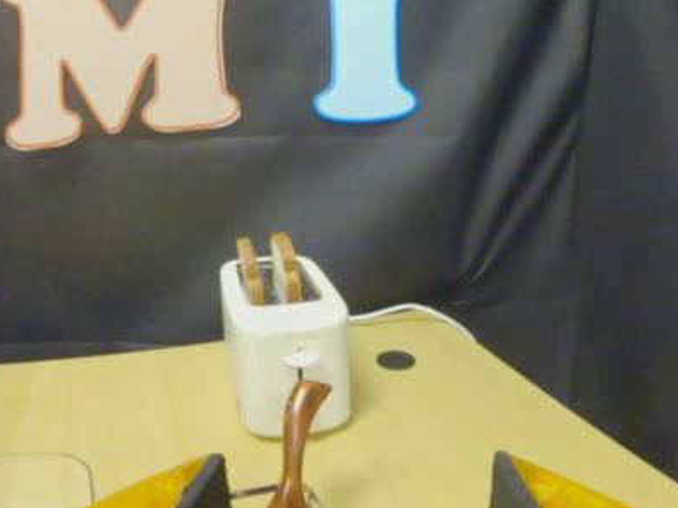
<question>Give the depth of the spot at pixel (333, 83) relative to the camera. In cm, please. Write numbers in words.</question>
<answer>Eighty-four centimetres.</answer>
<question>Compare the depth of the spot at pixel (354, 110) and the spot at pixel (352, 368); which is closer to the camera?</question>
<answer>The spot at pixel (352, 368).</answer>
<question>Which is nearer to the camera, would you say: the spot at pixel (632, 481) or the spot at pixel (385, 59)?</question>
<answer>The spot at pixel (632, 481).</answer>
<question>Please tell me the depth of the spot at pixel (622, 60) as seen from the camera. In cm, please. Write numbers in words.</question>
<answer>Eighty-eight centimetres.</answer>
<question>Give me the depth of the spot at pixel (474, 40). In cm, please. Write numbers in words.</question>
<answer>Eighty-seven centimetres.</answer>
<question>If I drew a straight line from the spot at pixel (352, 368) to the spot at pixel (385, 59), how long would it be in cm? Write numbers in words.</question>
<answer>Fifty-six centimetres.</answer>
